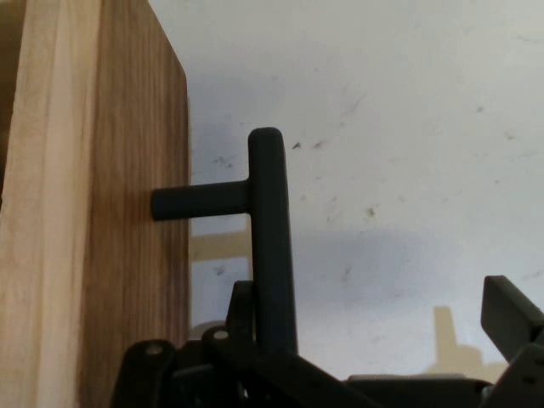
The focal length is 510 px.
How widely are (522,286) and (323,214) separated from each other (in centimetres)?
9.9

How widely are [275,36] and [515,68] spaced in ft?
0.445

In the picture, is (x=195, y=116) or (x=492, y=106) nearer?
(x=492, y=106)

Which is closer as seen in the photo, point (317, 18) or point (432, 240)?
point (432, 240)

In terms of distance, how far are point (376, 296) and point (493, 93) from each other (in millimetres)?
127

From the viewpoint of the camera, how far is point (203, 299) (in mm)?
263

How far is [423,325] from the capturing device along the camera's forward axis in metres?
0.242

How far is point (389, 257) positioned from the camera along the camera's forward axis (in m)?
0.255

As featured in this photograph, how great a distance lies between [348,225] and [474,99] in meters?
0.097

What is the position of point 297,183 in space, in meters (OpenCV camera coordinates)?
(0.014, -0.011, 0.276)

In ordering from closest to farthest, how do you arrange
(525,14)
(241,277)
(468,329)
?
(468,329), (241,277), (525,14)

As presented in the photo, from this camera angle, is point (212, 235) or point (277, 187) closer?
point (277, 187)

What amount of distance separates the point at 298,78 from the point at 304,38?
0.090ft

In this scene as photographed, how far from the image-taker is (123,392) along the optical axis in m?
0.106

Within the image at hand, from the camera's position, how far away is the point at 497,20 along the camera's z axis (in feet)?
0.954

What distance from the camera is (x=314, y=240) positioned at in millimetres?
264

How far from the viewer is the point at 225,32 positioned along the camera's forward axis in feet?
1.042

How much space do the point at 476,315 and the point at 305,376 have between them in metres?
0.162

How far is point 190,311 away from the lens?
0.261 m

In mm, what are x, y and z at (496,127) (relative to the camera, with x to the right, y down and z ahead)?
(116, -40, 269)

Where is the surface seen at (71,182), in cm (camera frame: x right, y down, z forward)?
(-5.8, -0.6, 15.0)

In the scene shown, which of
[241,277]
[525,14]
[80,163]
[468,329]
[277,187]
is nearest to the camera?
[80,163]

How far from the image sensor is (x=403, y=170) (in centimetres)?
26.9
